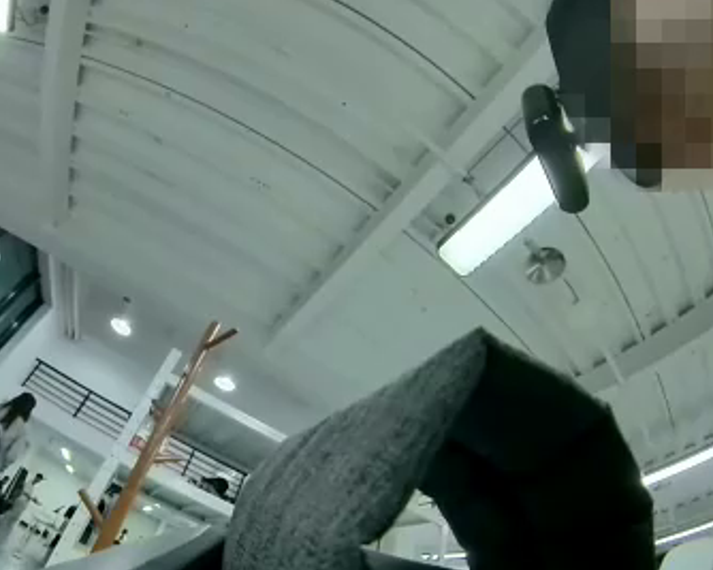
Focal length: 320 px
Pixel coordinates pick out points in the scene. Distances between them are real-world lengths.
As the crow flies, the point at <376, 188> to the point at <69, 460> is 25.7 ft.
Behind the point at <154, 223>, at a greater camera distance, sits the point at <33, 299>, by 8.2 ft.
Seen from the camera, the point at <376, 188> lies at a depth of 5.9 ft.
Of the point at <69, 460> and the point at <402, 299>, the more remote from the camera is the point at <69, 460>.
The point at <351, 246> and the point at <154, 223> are 4.2 ft apart.
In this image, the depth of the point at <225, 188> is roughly 5.9 ft.
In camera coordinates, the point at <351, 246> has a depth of 6.3 ft.
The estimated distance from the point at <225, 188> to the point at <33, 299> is 20.3 ft.
